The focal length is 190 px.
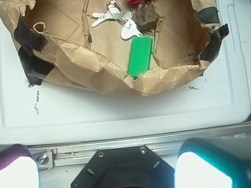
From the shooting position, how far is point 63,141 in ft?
0.882

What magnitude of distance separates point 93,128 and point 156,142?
93mm

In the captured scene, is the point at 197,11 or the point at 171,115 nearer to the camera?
the point at 197,11

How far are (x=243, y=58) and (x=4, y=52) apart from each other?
36.7 cm

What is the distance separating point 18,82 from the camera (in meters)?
0.267

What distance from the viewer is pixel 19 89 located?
0.267 metres

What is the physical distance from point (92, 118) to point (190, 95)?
149 millimetres

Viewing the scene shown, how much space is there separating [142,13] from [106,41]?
6.7 centimetres

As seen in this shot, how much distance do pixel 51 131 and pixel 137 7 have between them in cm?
23.2

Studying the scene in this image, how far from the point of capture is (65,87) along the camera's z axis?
0.900 ft

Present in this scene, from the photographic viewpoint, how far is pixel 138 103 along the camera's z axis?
0.284 meters

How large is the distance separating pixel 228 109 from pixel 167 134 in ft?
0.324

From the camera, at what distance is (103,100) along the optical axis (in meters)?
0.279

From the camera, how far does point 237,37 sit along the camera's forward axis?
0.302 m

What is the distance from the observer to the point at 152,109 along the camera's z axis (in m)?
0.285

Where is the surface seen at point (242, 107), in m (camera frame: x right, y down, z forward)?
(0.176, 0.020, 0.300)

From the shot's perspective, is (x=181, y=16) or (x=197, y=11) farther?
(x=181, y=16)

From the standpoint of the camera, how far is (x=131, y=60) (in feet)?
0.920

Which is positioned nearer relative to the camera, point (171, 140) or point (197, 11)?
point (197, 11)

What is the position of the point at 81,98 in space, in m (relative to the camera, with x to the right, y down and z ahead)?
(-0.064, 0.007, 0.276)

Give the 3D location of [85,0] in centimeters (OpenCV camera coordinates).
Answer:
(-6.3, -15.0, 29.2)
